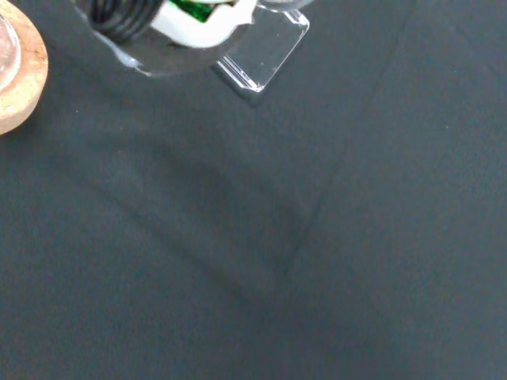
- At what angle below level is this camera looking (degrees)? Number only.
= 56
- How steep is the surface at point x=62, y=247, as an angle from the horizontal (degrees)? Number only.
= 0
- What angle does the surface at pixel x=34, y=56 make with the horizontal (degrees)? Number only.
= 5
